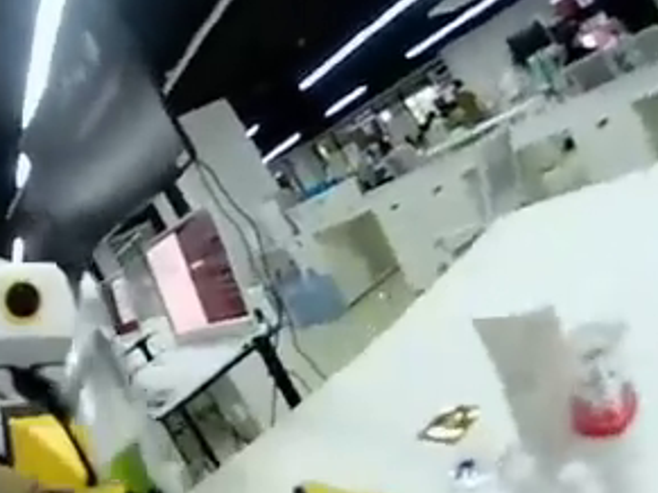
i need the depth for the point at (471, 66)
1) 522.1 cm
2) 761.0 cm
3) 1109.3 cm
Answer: 1
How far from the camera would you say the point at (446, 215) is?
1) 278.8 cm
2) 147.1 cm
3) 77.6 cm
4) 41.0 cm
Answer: 1
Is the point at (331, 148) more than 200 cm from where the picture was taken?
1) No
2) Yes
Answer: 2
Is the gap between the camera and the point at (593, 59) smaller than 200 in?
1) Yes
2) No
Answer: 1
